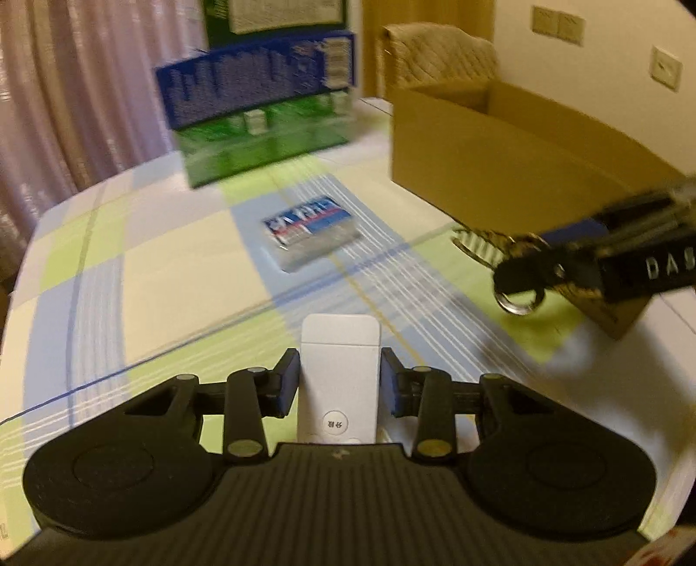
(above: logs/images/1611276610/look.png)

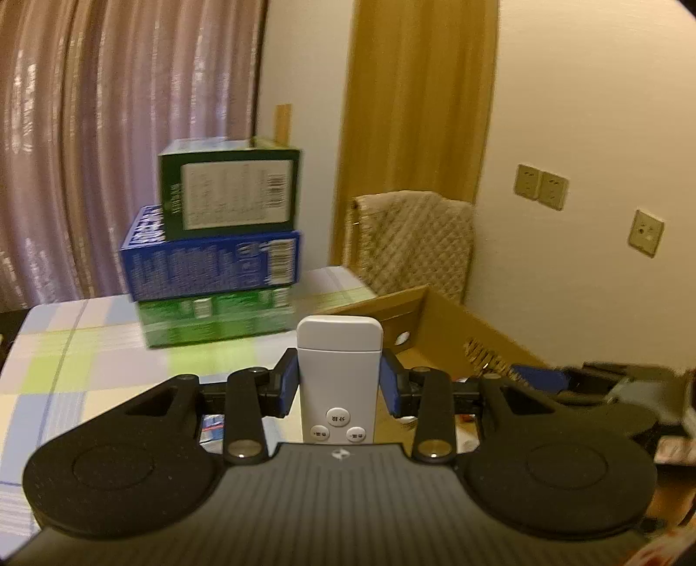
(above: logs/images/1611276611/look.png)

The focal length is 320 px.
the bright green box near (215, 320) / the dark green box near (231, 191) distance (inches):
8.2
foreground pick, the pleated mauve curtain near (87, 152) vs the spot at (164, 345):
spot at (164, 345)
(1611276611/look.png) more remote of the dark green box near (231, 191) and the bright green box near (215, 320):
bright green box
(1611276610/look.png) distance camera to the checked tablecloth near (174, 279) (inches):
11.6
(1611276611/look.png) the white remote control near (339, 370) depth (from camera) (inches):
5.2
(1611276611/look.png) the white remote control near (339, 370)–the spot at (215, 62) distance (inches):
56.6
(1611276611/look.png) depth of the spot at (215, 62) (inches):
42.5
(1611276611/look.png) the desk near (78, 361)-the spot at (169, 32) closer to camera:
desk near (78, 361)
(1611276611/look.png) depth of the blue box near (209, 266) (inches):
17.8
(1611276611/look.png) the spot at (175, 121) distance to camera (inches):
44.2
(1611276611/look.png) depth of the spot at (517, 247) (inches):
33.8
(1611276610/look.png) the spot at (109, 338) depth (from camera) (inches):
9.6
